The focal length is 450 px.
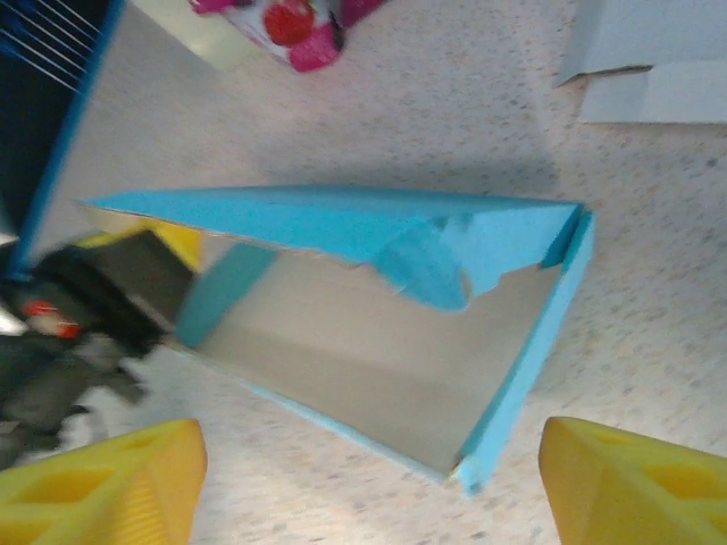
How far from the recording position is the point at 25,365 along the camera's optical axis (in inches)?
7.69

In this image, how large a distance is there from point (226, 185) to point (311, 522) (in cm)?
28.3

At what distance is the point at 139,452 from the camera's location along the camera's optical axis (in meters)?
0.075

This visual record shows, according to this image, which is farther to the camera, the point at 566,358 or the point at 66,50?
the point at 66,50

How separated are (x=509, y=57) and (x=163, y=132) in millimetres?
378

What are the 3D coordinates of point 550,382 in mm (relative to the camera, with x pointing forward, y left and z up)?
(217, -91, -51)

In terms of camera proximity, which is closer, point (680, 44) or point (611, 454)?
point (611, 454)

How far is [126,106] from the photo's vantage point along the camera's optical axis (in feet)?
1.839

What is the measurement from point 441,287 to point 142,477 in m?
0.070

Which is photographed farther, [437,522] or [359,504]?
[359,504]

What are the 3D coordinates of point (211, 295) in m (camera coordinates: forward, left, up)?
(0.314, 0.108, -0.013)

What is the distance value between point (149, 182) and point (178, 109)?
8.9 cm

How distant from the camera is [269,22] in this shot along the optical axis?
32.7 cm

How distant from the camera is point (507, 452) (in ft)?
0.712

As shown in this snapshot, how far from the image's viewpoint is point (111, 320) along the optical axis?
21.9 centimetres

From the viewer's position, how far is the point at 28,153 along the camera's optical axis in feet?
2.063

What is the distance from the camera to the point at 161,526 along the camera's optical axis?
7.6 cm
